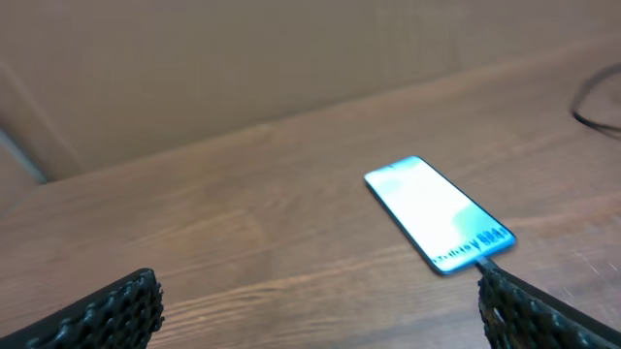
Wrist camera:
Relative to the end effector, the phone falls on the right.
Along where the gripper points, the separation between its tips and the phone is 15.3 cm.
